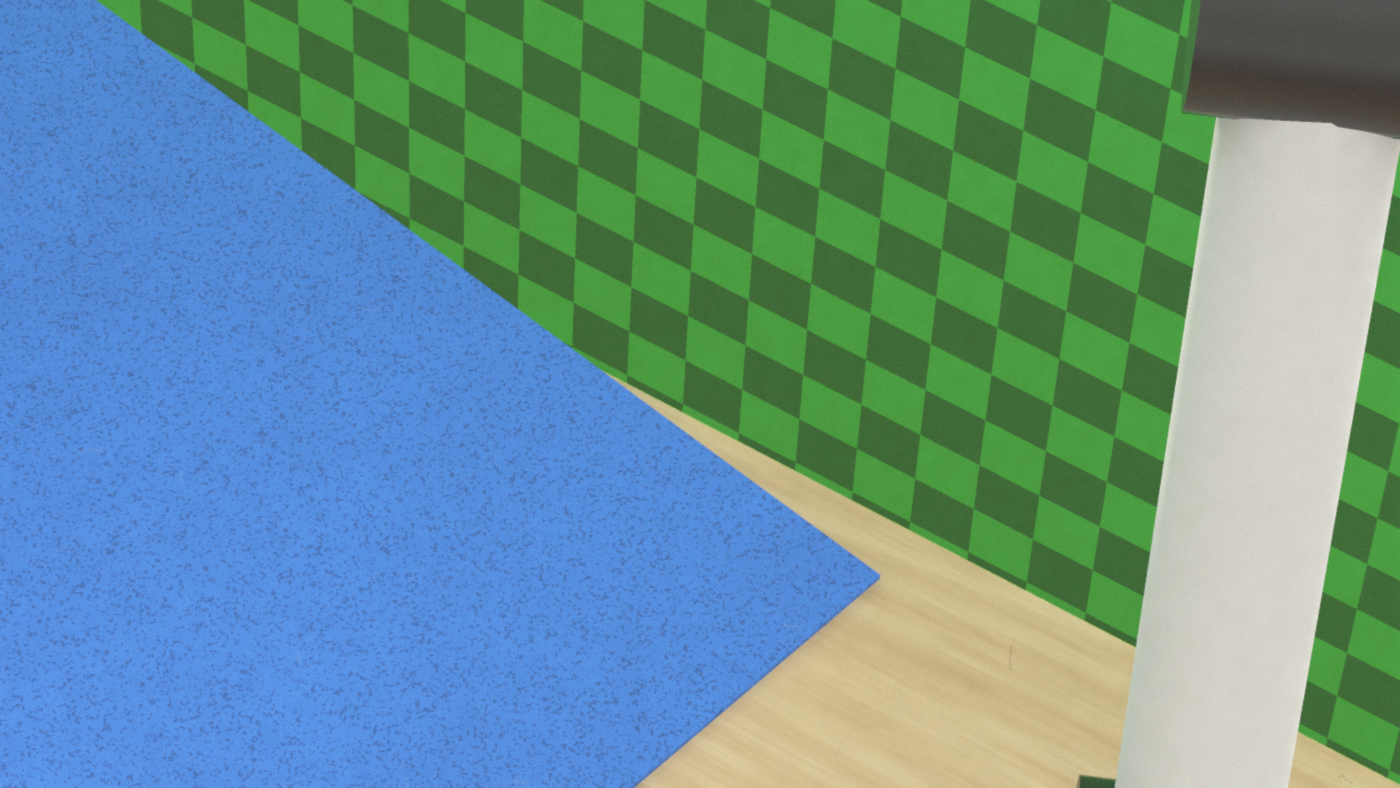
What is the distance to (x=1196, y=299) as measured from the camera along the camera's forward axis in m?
1.546

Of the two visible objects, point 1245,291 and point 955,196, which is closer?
point 1245,291

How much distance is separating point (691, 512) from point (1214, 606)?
1.267ft

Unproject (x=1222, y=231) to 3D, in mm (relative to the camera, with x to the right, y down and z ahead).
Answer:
(158, -49, 1524)

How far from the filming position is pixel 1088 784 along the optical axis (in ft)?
5.490

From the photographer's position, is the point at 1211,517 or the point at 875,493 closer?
the point at 1211,517

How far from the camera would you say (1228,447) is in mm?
1555

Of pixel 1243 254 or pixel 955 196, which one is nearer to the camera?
pixel 1243 254

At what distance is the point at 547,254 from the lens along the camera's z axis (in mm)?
2583

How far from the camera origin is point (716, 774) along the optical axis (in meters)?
1.857

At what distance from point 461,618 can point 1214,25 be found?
0.529m

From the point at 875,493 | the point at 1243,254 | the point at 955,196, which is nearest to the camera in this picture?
the point at 1243,254

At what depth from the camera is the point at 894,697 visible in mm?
1884

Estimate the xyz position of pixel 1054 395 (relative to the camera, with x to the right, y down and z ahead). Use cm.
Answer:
(17.1, 0.1, 242.4)

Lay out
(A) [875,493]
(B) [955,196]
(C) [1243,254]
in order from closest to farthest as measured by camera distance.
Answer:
(C) [1243,254], (B) [955,196], (A) [875,493]

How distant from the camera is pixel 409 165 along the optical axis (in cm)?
260.1

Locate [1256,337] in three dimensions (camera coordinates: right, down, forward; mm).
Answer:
(169, -17, 1531)

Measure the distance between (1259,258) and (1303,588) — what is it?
127 millimetres

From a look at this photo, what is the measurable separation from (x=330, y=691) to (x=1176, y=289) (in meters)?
0.597

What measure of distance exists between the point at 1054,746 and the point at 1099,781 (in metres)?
0.196

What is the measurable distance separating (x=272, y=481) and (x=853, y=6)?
499 mm

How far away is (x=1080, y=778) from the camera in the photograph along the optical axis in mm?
1677

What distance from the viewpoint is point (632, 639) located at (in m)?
1.893
